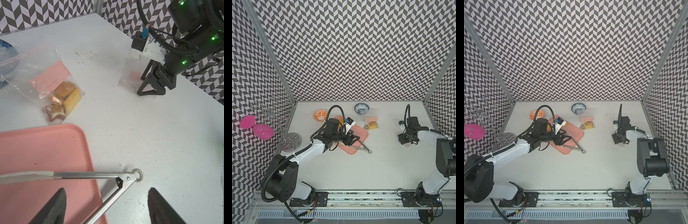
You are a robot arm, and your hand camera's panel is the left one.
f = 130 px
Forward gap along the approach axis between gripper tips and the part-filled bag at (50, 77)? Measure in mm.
Roughly 202 millimeters
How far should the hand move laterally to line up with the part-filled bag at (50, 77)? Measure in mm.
Left 99 millimeters
